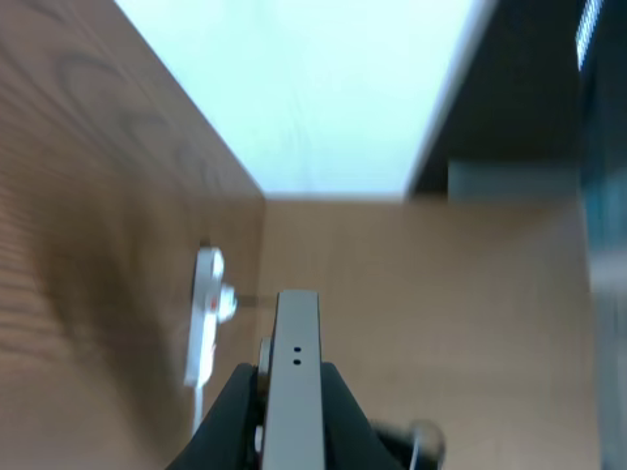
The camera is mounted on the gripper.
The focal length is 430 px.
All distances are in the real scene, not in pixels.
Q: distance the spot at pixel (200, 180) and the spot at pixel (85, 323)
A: about 331mm
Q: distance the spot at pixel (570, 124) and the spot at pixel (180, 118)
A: about 755mm
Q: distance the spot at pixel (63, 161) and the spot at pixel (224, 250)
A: about 472mm
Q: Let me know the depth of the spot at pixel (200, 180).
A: about 671mm
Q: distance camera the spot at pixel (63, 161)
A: about 350mm
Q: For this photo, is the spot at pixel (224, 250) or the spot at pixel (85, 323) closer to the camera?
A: the spot at pixel (85, 323)
